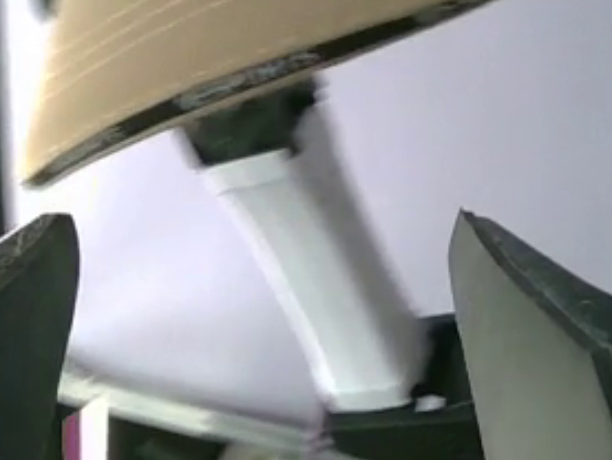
Could you figure out which of the spot at pixel (85,319) and the spot at pixel (518,47) is farther away? Return JSON. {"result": "spot at pixel (85,319)"}
Could you figure out which of the spot at pixel (65,328) and the spot at pixel (191,339) is farther away? Return JSON. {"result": "spot at pixel (191,339)"}
Range to the spot at pixel (133,220)? (Unit: centimeters) Return JSON. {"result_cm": 94.6}
distance camera the spot at pixel (16,29)
(Unit: centimeters) Return JSON. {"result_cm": 88.7}
From the spot at pixel (65,328), how far is the spot at pixel (191,339)? (Unit: centimeters) Return JSON. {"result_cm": 86.1}
Camera-to-spot at pixel (155,162) range? (Unit: centimeters) Return JSON. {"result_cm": 91.1}
